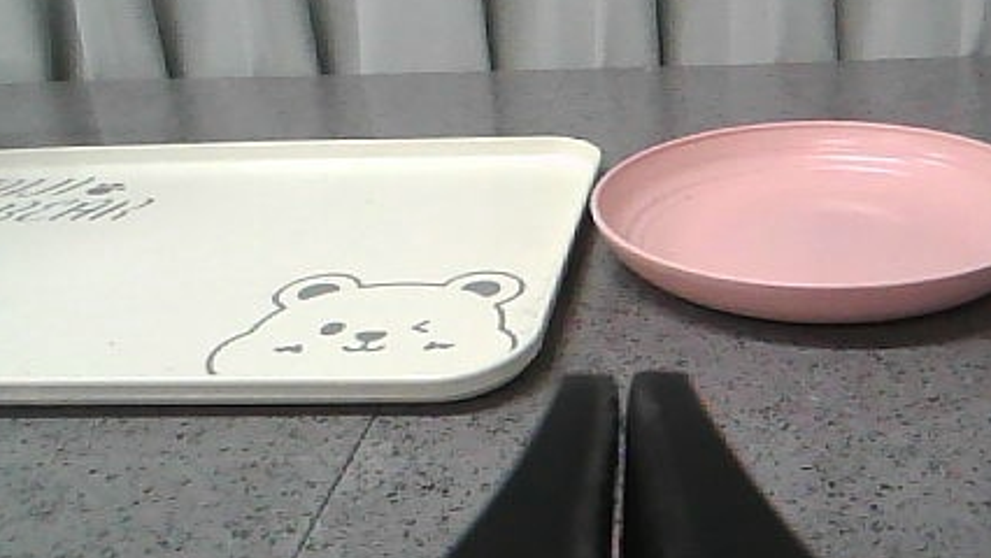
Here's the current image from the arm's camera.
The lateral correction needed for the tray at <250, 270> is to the left.
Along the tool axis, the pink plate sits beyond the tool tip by 38.2 cm.
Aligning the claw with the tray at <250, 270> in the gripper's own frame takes 16.2 cm to the left and 15.4 cm down.
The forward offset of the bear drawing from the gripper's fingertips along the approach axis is 30.3 cm.
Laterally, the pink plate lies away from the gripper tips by 7.4 cm to the right.
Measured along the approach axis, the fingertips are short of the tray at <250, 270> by 36.0 cm.
